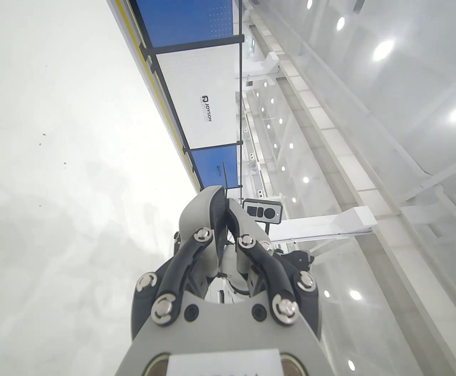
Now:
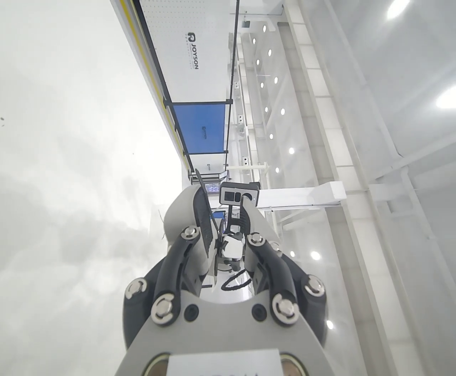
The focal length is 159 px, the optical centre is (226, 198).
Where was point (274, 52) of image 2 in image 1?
[276, 100]
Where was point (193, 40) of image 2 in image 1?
[206, 100]
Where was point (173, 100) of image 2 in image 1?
[191, 147]
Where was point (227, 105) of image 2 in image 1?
[238, 146]
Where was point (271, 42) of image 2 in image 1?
[273, 93]
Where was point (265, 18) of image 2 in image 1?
[265, 77]
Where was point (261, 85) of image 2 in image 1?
[268, 127]
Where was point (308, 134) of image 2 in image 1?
[320, 163]
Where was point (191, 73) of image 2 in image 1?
[206, 124]
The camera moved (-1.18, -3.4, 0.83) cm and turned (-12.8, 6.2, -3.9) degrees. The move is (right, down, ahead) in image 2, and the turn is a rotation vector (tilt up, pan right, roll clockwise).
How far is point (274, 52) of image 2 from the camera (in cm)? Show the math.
Match in image 1: (276, 100)
Lens distortion: small
With the camera's turn undone = (276, 100) rotated by (12.8, -6.2, 3.9) degrees = (274, 51)
Disparity in y = 51 − 52 = -1 px, too small to triangulate
Depth ≈ 488.0 cm
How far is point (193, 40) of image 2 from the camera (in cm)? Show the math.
Match in image 1: (206, 100)
Lens distortion: small
With the camera's turn undone = (206, 100) rotated by (12.8, -6.2, 3.9) degrees = (192, 37)
Disparity in y = 37 − 40 = -3 px, too small to triangulate
Depth ≈ 169.3 cm
